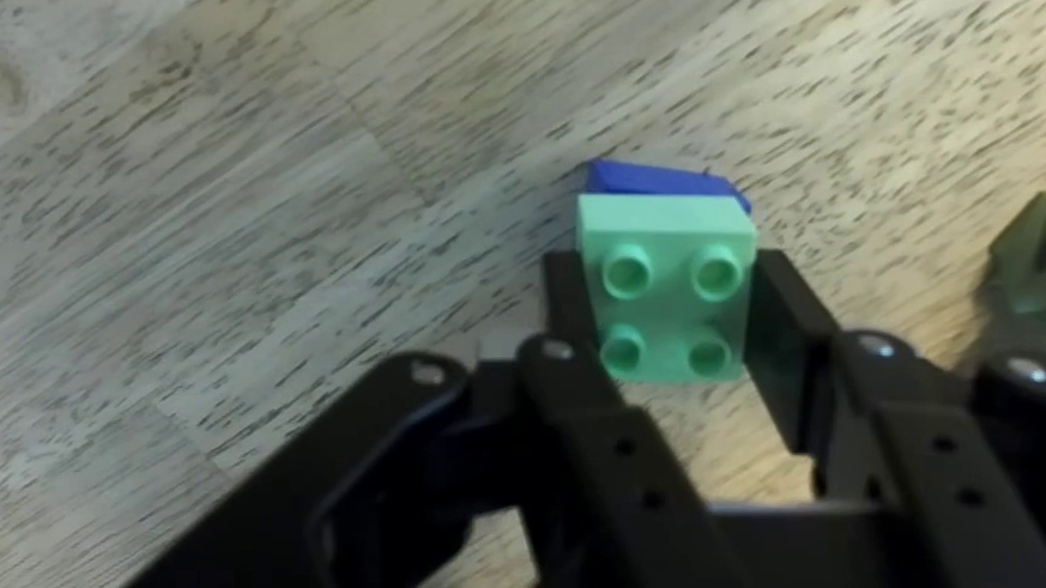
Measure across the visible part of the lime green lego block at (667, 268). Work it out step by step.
True size ≈ 3.5 cm
Edge pixels: (667, 196), (667, 381)
Apparent size = 381 − 196 = 185 px
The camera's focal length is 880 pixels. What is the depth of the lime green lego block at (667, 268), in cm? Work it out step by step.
Depth = focal length × true size / apparent size = 880 × 3.5 / 185 = 16.6 cm
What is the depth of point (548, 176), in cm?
19.2
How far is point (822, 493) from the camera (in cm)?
13.0
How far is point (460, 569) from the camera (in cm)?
22.8
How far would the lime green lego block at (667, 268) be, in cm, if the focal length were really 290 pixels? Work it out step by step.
Depth = focal length × true size / apparent size = 290 × 3.5 / 185 = 5.5 cm
